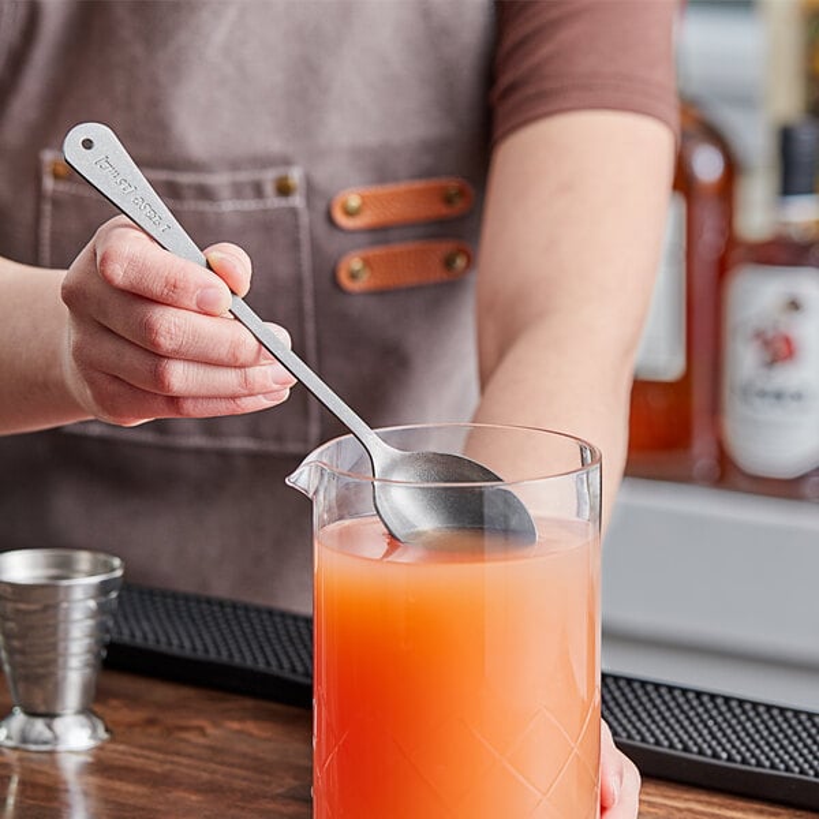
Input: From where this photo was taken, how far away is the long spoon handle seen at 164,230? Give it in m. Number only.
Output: 0.817
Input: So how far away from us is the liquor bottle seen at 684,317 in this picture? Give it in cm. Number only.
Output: 156.8
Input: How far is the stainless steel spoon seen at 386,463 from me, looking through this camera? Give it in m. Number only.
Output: 0.815
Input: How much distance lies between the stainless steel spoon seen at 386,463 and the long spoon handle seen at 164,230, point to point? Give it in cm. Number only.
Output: 10.6
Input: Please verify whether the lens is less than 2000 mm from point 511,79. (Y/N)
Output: Y
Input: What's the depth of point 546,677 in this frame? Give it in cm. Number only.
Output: 78.9
